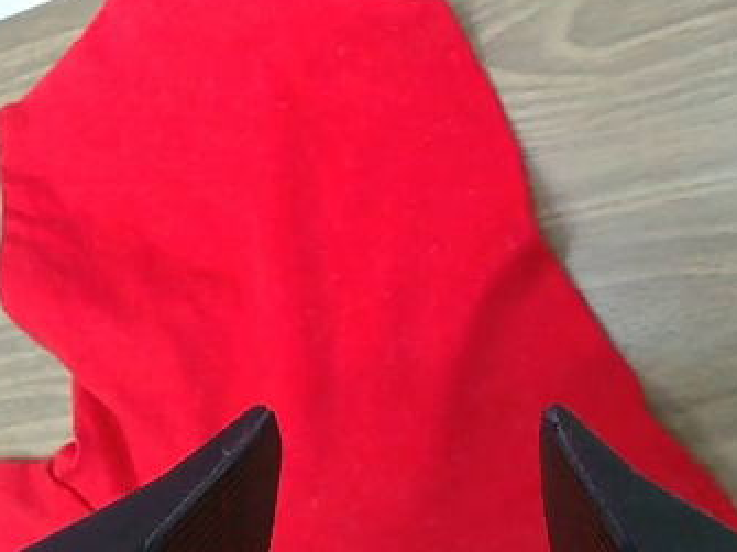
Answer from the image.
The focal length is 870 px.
Is pixel column 575, row 291 farther from the camera than pixel column 126, row 410? (yes/no)
no
how far pixel column 223, row 478 from pixel column 487, row 473
(in m) Roughly is fine.
around 0.12 metres
Along the viewing direction, how far away is pixel column 487, row 473? (in m) Roughly is fine.
around 0.22 metres
Can you measure pixel column 126, row 410 to pixel column 575, row 291? (in m) Roughly is fine.
around 0.15 metres
